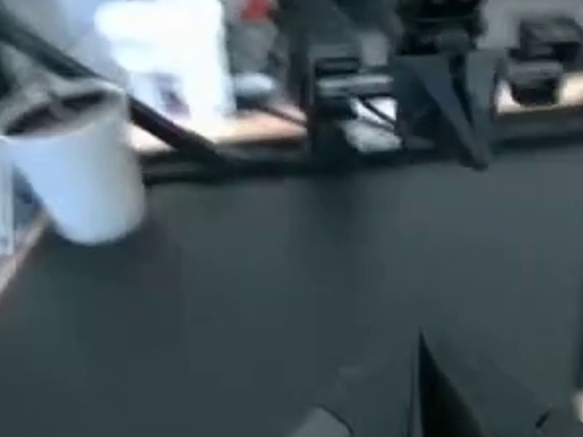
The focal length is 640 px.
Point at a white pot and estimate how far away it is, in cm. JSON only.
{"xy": [73, 158], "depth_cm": 61.7}
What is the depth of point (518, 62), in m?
0.442
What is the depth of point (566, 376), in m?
0.476
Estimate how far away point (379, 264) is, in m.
0.606
